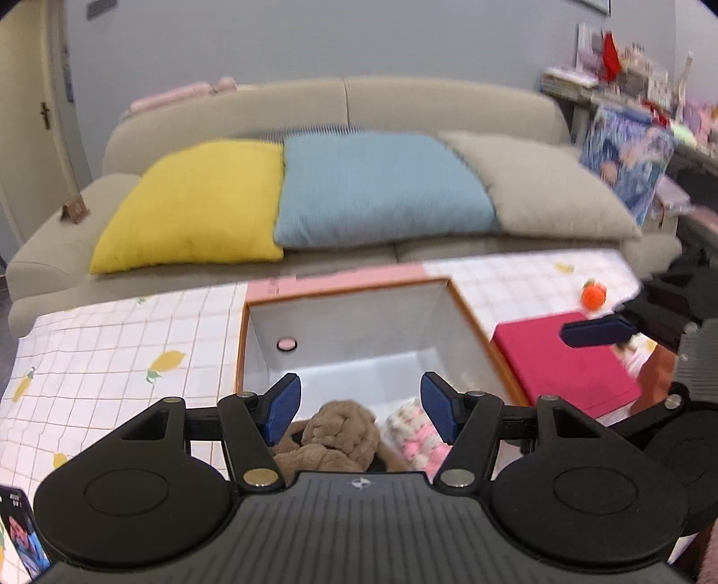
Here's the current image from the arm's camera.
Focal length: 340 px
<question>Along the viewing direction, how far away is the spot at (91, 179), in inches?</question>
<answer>It's roughly 44.9 in from the lens.</answer>
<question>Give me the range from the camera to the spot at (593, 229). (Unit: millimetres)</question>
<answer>Roughly 594 mm.</answer>
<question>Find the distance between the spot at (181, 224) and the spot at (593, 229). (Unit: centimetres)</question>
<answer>Approximately 83.2 cm.</answer>
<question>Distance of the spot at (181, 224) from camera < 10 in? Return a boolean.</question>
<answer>False</answer>
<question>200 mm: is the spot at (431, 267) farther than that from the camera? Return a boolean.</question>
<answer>True</answer>
